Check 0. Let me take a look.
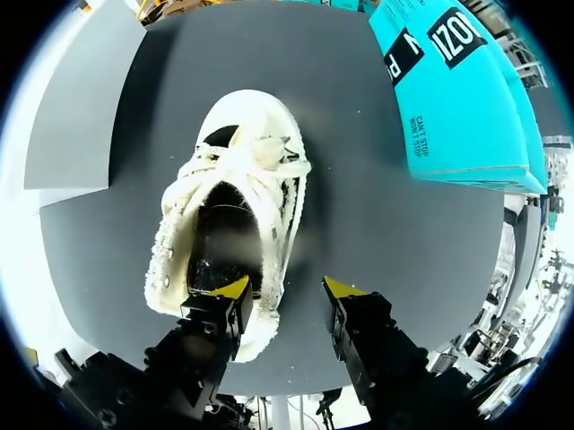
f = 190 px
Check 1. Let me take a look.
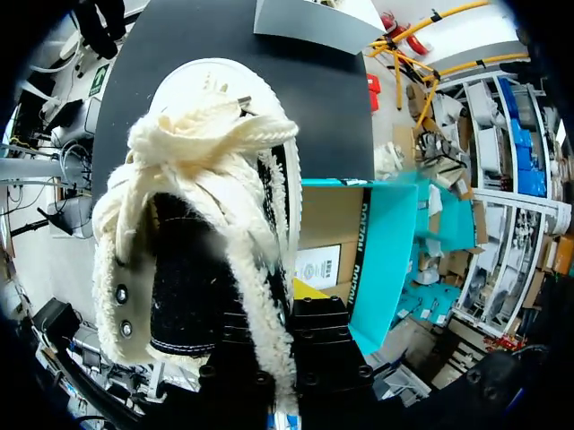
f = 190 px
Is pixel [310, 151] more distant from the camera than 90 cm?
No

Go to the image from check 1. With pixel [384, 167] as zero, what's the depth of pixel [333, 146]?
-91.2 cm

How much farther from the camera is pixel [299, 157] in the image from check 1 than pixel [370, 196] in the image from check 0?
18.4 cm

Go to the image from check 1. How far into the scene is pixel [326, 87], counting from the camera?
36.7 cm

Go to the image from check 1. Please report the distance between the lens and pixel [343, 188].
41.0 cm

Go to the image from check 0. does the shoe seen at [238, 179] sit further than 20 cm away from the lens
No

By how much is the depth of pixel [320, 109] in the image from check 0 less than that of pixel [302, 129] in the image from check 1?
18.8 cm

